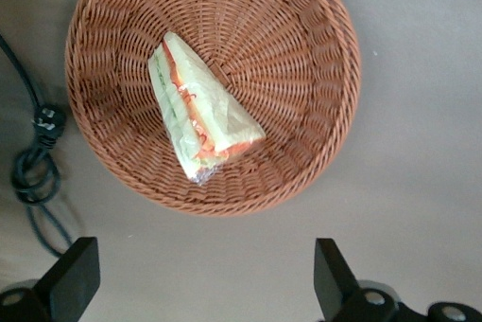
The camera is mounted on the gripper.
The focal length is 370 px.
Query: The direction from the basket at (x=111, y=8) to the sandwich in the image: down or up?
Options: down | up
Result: down
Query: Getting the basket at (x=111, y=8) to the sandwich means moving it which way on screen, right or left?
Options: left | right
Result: right
